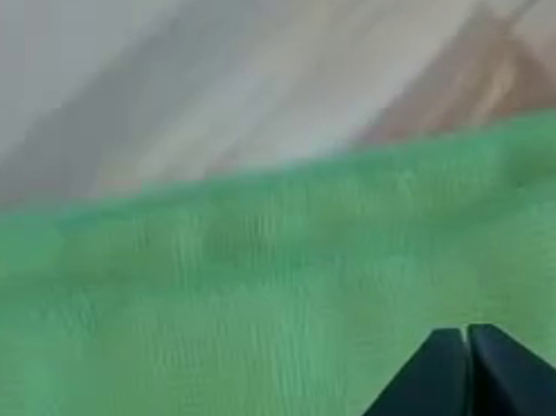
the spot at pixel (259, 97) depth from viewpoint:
17.3cm.
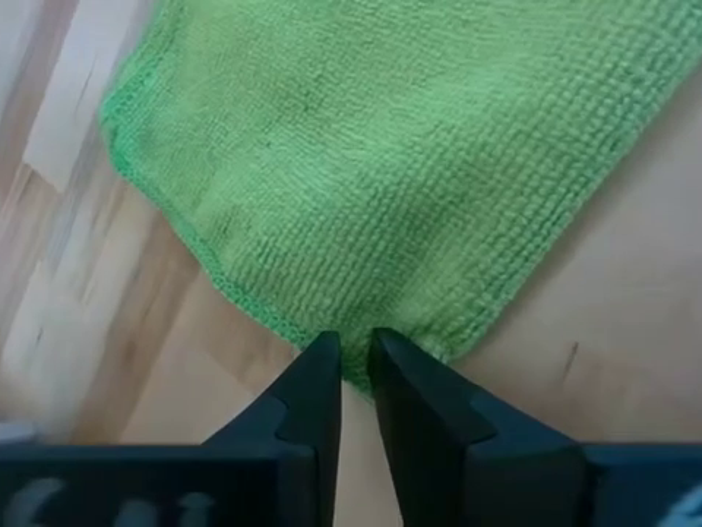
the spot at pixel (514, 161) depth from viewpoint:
9.6cm.
